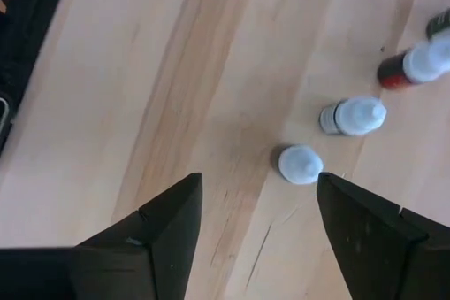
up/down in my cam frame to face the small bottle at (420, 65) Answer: Up.
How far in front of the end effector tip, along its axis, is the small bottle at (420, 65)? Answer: 39 millimetres.
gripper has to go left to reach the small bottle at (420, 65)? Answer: No.
